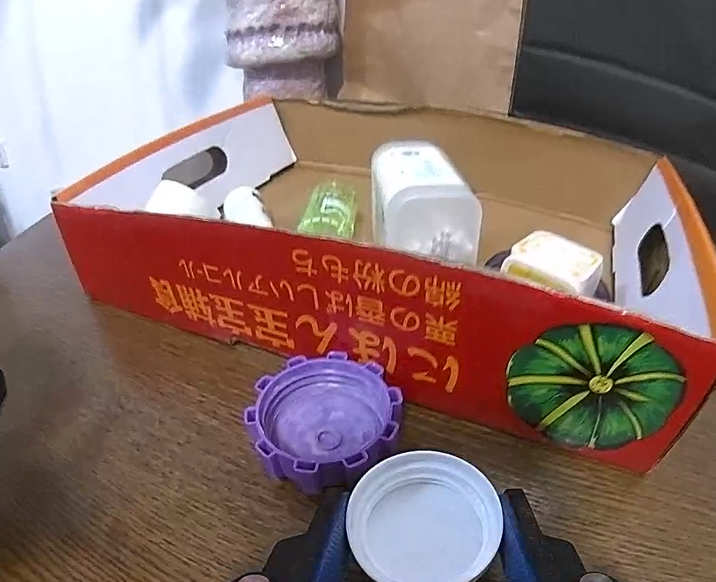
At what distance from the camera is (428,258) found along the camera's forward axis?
130mm

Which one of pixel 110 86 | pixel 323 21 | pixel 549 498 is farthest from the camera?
pixel 110 86

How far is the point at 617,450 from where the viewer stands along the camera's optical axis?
5.33 inches

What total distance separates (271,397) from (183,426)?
0.047m

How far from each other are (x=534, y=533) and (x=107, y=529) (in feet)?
0.479

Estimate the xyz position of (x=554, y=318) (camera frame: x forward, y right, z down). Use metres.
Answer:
(0.120, 0.056, 0.007)

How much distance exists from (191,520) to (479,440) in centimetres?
11.1

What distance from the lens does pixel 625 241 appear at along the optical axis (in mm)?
256

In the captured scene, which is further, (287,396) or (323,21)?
(323,21)

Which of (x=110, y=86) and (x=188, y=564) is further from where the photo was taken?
(x=110, y=86)

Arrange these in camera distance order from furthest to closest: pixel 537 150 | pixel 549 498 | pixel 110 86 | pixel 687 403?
pixel 110 86
pixel 537 150
pixel 549 498
pixel 687 403

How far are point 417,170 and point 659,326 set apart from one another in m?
0.128

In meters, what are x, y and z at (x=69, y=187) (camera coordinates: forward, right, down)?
(0.226, -0.173, -0.070)

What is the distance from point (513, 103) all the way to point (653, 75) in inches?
5.08

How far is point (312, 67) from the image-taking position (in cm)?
48.2

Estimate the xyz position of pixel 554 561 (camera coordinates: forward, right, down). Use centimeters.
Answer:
(6.9, 3.7, 5.1)

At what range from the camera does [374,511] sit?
104 millimetres

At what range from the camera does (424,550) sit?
94 millimetres

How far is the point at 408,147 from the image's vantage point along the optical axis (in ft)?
0.763

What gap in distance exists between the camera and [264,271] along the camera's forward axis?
16.4 cm

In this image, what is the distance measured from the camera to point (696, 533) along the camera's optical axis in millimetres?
112

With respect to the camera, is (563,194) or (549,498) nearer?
(549,498)

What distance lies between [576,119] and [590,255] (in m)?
0.208
